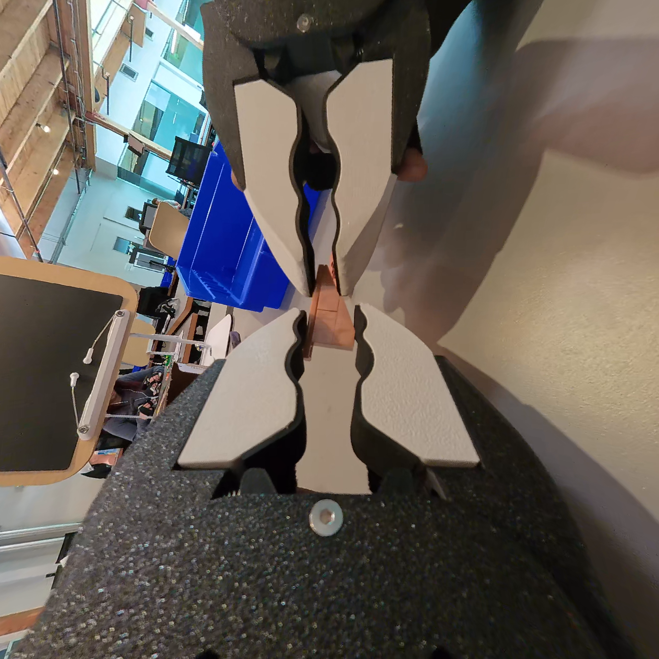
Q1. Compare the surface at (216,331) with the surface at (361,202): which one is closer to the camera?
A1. The surface at (361,202)

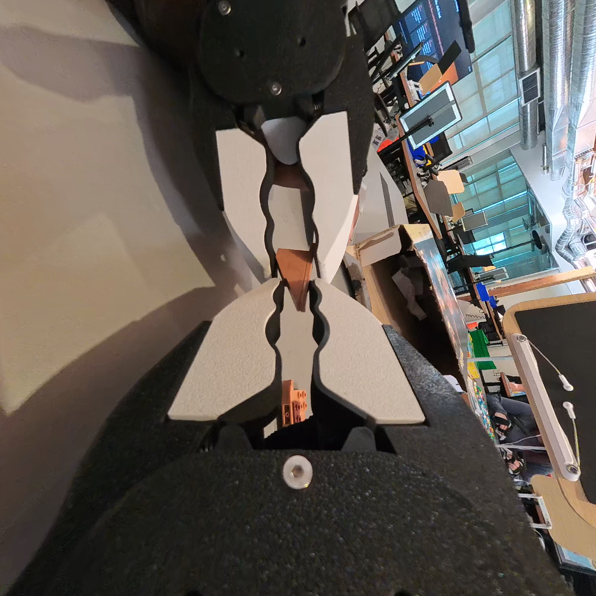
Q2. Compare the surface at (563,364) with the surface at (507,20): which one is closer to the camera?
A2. The surface at (563,364)

